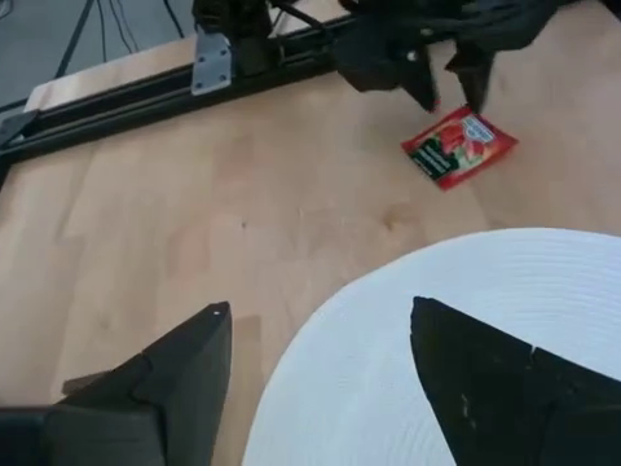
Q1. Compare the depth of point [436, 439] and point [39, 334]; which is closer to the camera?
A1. Closer: point [436, 439]

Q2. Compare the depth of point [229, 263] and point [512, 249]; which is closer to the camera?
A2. Closer: point [512, 249]

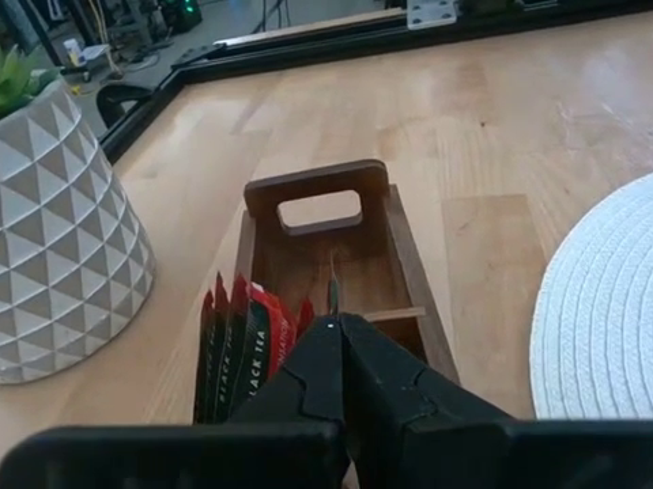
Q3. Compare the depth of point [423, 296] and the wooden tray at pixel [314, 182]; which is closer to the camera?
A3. Closer: point [423, 296]

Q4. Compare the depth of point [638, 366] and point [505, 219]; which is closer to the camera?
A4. Closer: point [638, 366]

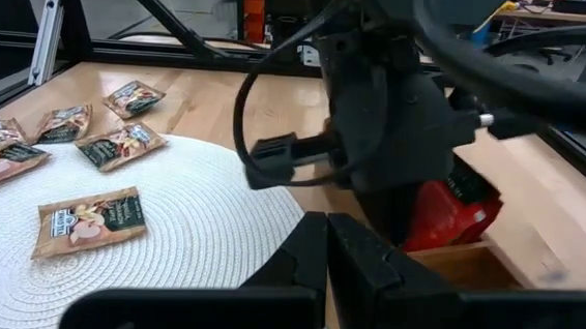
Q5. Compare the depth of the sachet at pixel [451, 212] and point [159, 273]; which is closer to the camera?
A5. Closer: the sachet at pixel [451, 212]

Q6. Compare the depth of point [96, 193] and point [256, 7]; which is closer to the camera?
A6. Closer: point [96, 193]

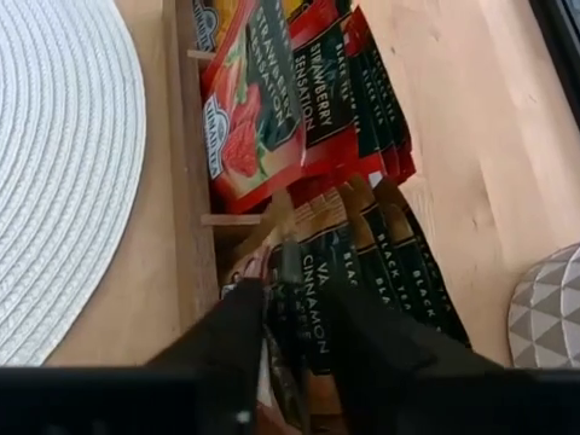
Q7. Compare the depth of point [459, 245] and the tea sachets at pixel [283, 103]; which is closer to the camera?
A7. Closer: the tea sachets at pixel [283, 103]

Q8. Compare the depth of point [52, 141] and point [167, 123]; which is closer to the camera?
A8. Closer: point [52, 141]

